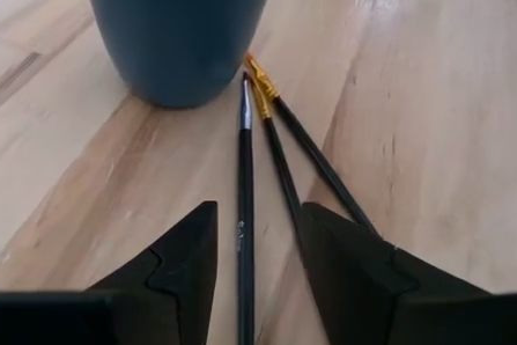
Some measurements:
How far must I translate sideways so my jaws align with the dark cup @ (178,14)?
Left by 2.6 cm

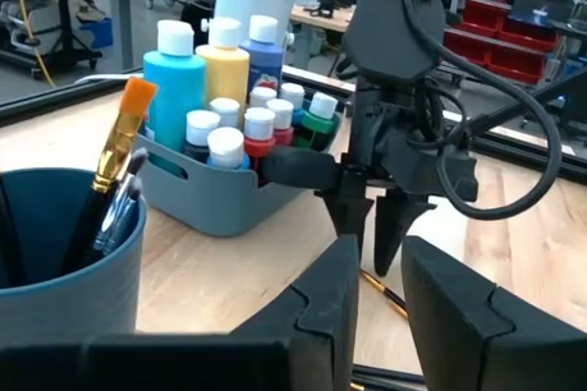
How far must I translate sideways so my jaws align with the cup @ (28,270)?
Left by 16.8 cm

